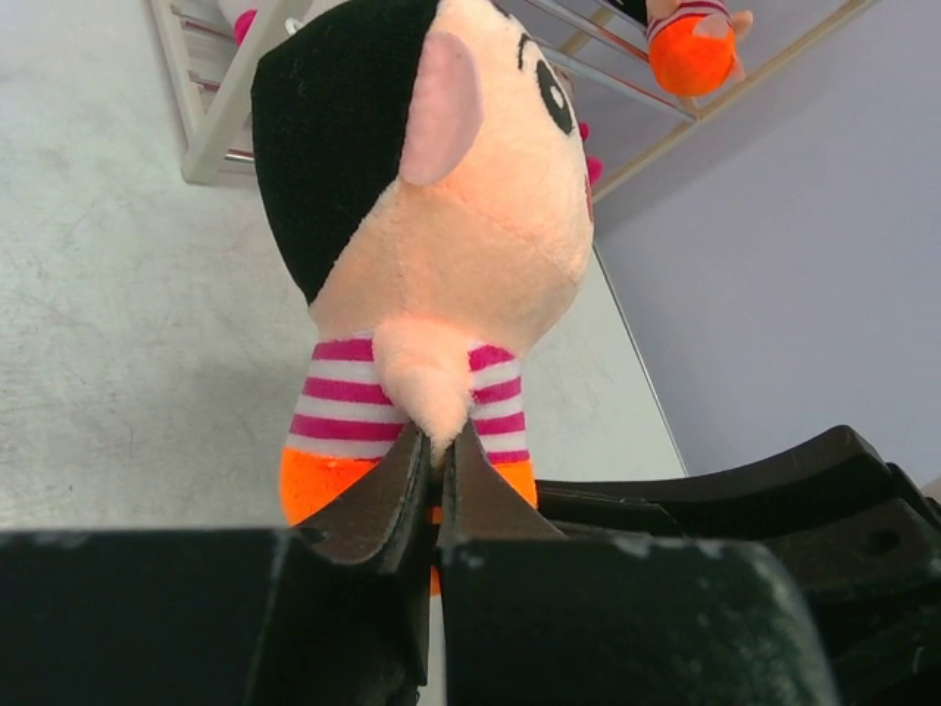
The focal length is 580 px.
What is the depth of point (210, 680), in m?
0.028
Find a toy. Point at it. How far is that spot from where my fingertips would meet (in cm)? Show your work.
Where the fingertips would meet: at (448, 426), depth ≈ 14.9 cm
Toy: at (422, 172), depth ≈ 12.9 cm
Ahead = object depth − fingertip depth = 12.9 − 14.9 = -2.0 cm
Right of the fingertips ≈ -0.5 cm
Down from the fingertips ≈ -5.9 cm
Total distance = √(ahead² + right² + down²) = √((-2.0)² + (-0.5)² + (-5.9)²) = 6.2 cm
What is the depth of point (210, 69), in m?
0.437
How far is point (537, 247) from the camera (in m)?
0.139
